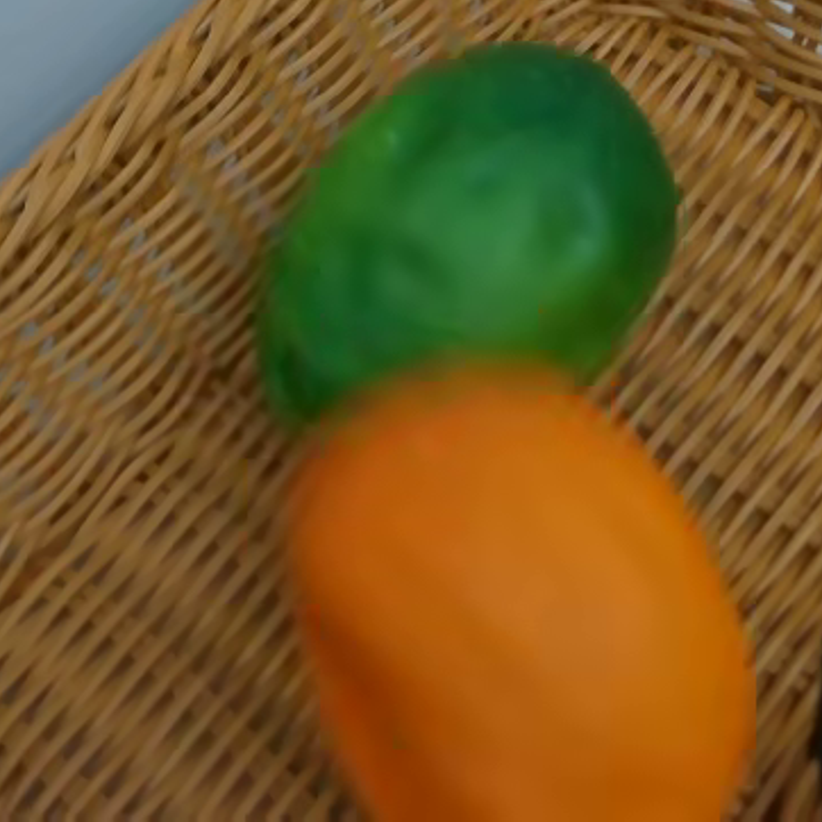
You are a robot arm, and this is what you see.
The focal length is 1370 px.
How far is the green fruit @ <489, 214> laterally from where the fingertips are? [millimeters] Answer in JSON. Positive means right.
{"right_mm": 22}
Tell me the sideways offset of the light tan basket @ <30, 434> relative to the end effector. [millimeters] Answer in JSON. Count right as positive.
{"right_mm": -58}
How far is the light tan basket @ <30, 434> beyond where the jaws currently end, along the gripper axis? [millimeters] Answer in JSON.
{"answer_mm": 121}
